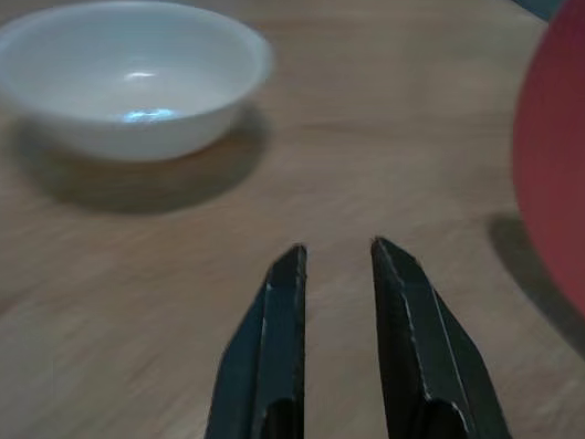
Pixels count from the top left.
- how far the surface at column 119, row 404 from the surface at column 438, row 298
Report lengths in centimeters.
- I get 12.7 centimeters.
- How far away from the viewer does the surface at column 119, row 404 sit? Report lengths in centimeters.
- That's 16.1 centimeters.
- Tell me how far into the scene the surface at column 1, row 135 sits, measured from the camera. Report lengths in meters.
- The camera is 0.258 meters from the surface at column 1, row 135.
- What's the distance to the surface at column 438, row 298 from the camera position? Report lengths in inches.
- 3.2 inches or so.
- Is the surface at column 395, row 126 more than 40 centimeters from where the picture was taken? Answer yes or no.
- no
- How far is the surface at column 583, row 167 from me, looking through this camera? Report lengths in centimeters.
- It's 20.2 centimeters away.
